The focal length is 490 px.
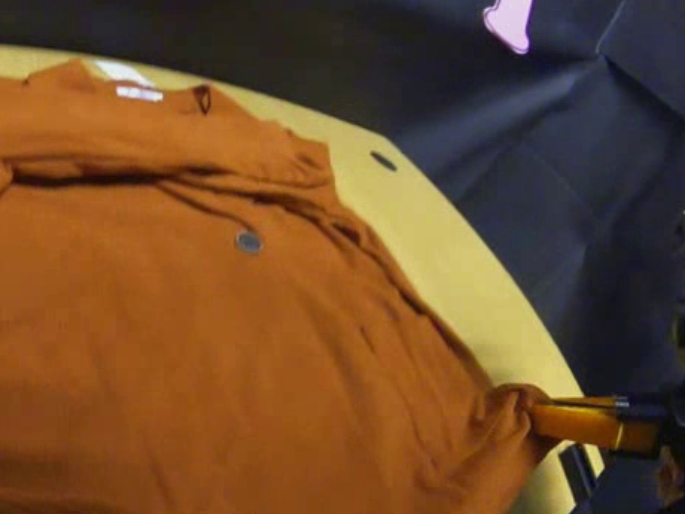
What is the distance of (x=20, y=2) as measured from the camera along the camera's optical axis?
428 mm

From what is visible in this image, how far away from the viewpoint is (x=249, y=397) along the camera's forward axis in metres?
0.263

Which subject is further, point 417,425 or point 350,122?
point 350,122

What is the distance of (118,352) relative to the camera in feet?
0.752

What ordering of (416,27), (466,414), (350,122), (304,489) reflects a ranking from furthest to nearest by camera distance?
(350,122) > (416,27) > (466,414) > (304,489)

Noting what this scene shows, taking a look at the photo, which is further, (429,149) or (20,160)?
(429,149)

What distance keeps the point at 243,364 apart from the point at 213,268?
9.2 cm

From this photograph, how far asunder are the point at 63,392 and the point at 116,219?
16.9 centimetres

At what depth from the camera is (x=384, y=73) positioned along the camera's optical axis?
841 millimetres

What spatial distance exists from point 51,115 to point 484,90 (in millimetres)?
913

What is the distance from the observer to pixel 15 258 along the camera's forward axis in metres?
0.234

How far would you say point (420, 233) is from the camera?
26.55 inches

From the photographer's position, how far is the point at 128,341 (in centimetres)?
24.0

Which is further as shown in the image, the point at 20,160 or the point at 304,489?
the point at 20,160

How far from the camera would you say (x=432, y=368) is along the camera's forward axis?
0.415 metres

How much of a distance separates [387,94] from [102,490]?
0.887 metres

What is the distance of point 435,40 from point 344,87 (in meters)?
0.222

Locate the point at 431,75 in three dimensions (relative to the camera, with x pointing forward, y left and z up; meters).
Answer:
(0.891, -0.211, 0.405)

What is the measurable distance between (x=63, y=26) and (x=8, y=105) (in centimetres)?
26.1

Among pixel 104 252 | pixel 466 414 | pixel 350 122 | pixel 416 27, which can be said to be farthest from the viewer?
pixel 350 122

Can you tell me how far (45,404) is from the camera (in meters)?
0.179

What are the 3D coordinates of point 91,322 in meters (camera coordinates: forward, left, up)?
(0.234, 0.137, -0.040)

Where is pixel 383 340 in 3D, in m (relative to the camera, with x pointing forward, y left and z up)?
(0.398, -0.036, -0.076)
